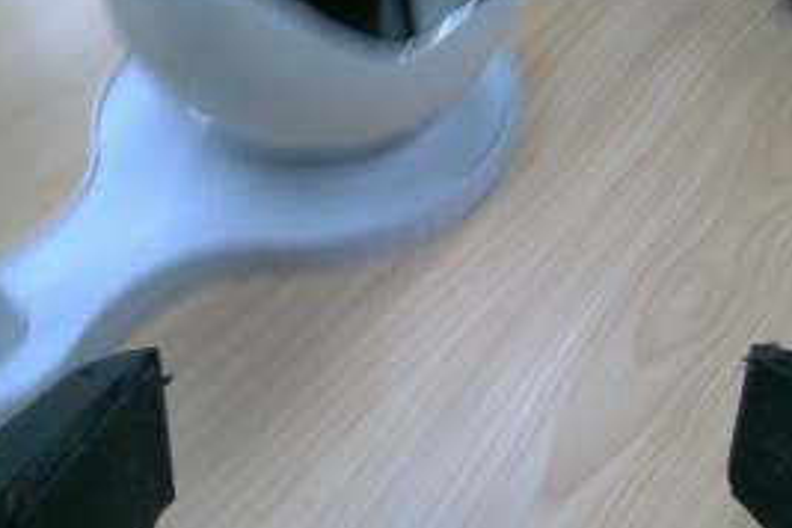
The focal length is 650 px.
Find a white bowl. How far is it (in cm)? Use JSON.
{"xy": [304, 87], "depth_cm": 17.7}
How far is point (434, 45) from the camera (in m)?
0.178
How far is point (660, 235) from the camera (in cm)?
22.5
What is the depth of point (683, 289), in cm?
21.2
